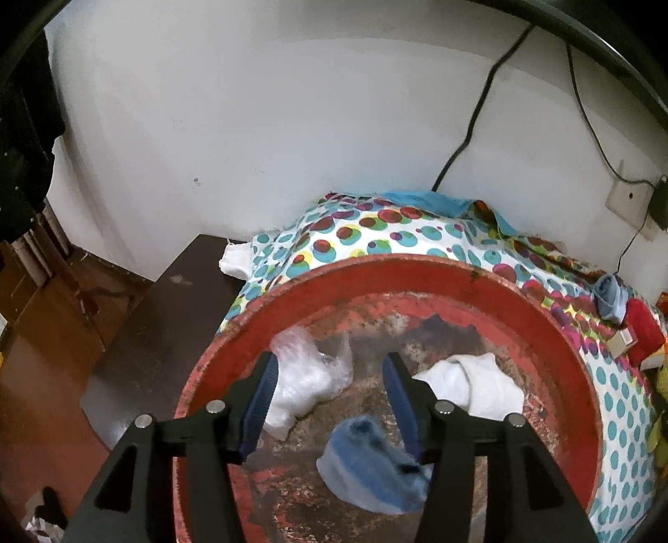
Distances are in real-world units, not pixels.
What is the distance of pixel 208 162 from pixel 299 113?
224 millimetres

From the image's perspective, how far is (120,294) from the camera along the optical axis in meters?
0.970

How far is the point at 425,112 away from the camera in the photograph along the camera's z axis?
0.826 feet

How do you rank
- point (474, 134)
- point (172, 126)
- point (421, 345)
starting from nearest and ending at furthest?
1. point (421, 345)
2. point (474, 134)
3. point (172, 126)

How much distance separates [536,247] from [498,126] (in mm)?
176

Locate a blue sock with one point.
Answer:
(368, 464)

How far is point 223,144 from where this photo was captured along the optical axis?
37.9 cm

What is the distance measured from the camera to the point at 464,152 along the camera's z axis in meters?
0.269

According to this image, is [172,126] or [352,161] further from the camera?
[172,126]

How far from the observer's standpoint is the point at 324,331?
215mm

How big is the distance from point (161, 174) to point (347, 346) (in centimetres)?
59.5

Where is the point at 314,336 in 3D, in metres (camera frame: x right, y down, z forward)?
(-0.013, 0.040, 0.212)

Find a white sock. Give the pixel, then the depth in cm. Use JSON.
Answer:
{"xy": [476, 384], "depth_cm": 13.0}

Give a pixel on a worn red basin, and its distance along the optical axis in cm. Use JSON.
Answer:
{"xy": [418, 272], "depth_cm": 22.5}

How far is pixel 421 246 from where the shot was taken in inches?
9.86

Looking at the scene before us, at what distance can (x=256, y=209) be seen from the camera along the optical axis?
468 mm

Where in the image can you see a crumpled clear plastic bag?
(309,376)

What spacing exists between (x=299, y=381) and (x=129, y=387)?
0.369m

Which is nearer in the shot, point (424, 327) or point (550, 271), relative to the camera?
point (424, 327)

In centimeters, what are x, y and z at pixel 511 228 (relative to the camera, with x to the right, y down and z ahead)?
(26.8, -8.8, 30.2)

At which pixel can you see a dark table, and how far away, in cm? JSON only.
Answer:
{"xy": [159, 334], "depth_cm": 37.8}

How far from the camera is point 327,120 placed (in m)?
0.303
